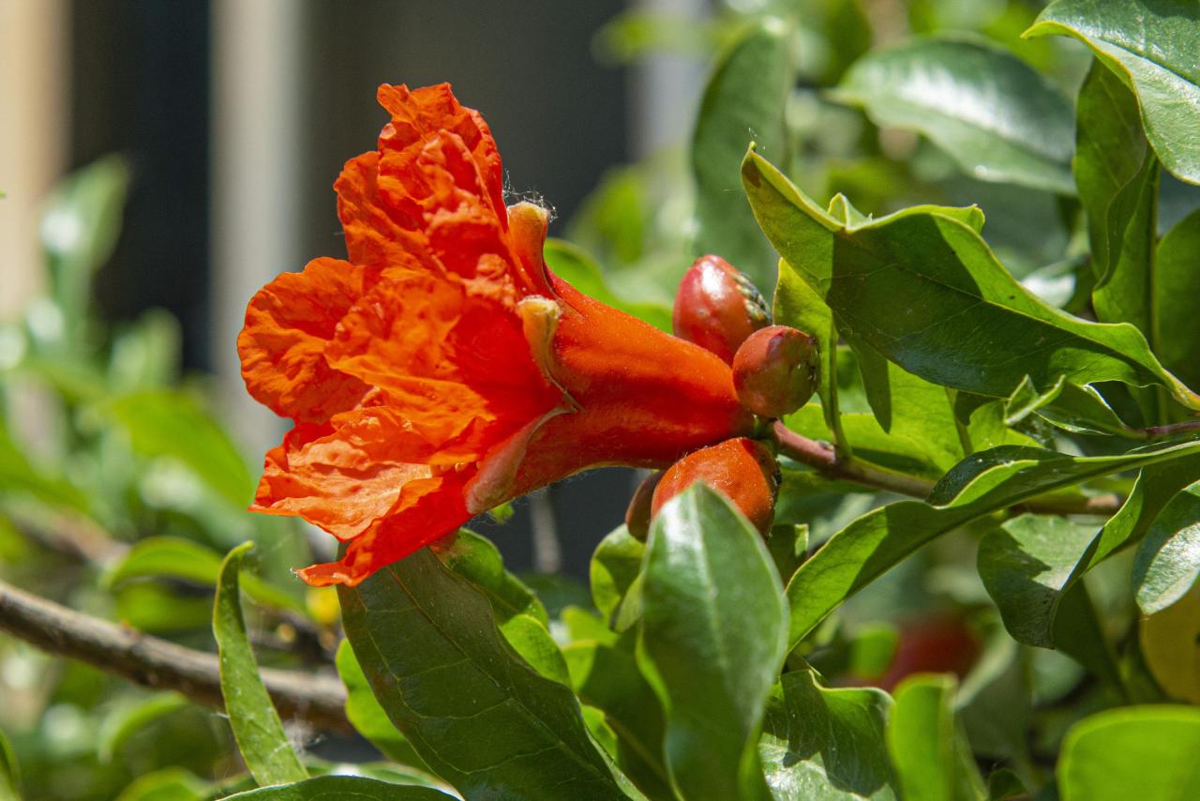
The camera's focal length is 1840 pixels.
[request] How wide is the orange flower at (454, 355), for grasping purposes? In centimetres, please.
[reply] about 3.9cm
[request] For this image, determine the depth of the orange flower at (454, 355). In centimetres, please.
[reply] about 15.8cm
